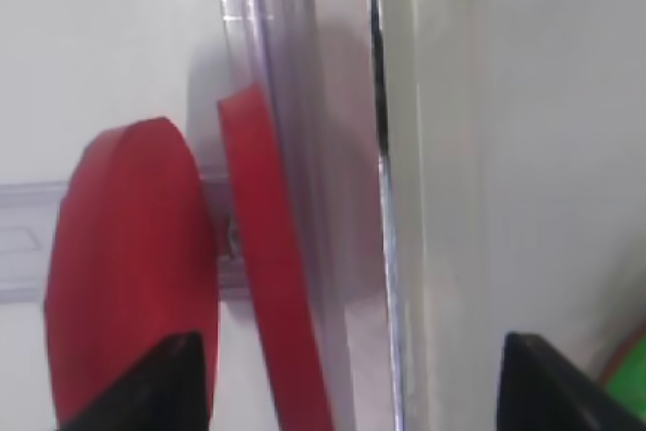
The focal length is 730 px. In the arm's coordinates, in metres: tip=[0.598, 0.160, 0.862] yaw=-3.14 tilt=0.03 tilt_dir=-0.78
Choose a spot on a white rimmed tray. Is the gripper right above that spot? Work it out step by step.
White rimmed tray: pixel (497, 93)
Going straight down, the gripper lands at: (356, 198)
Error right in the image ≈ 0.035 m
Error up in the image ≈ 0.029 m
Image right, in the arm's axes = (cos(yaw), sin(yaw)) = (cos(-3.14), sin(-3.14)) = (-1.000, -0.002)
Image up, in the arm's axes = (-sin(yaw), cos(yaw)) = (0.002, -1.000)
Move = error right × image right + error up × image up = 0.035 × (-1.000, -0.002) + 0.029 × (0.002, -1.000) = (-0.035, -0.029) m
New position = tip + move = (0.598, 0.160) + (-0.035, -0.029) = (0.563, 0.131) m
Distance to move = √((-0.035)² + (-0.029)²) = 0.045 m
Lined up (within 0.02 m)? 0.045 ≥ 0.02, so no
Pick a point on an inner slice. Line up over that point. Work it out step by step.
Inner slice: pixel (281, 301)
Going straight down, the gripper lands at: (356, 198)
Error right in the image ≈ -0.011 m
Error up in the image ≈ 0.014 m (as if seen from straight overhead; perspective puts the point's pixel below the landing spot)
Image right, in the arm's axes = (cos(yaw), sin(yaw)) = (cos(-3.14), sin(-3.14)) = (-1.000, -0.002)
Image up, in the arm's axes = (-sin(yaw), cos(yaw)) = (0.002, -1.000)
Move = error right × image right + error up × image up = -0.011 × (-1.000, -0.002) + 0.014 × (0.002, -1.000) = (0.011, -0.014) m
New position = tip + move = (0.598, 0.160) + (0.011, -0.014) = (0.609, 0.146) m
Distance to move = √(0.011² + (-0.014)²) = 0.018 m
Lined up already (within 0.02 m)? 0.018 < 0.02, so yes
